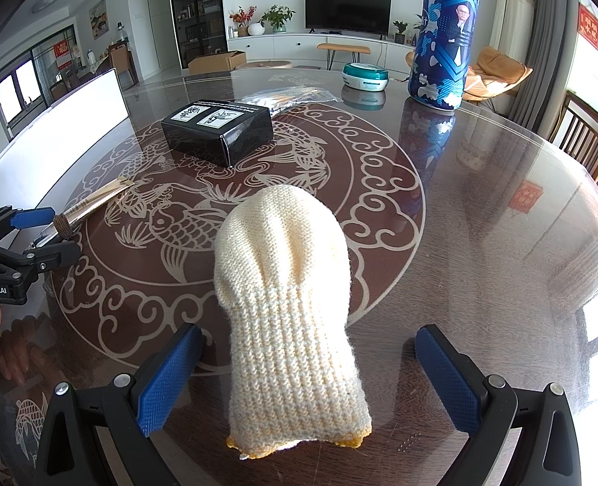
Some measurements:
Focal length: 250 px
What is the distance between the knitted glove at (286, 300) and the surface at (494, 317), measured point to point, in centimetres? 12.4
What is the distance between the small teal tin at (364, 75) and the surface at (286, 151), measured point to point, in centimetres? 22.0
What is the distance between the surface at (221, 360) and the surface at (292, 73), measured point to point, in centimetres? 46.9
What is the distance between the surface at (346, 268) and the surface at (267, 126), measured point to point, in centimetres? 16.7
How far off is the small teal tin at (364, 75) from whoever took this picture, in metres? 0.307
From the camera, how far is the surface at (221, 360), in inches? 4.2
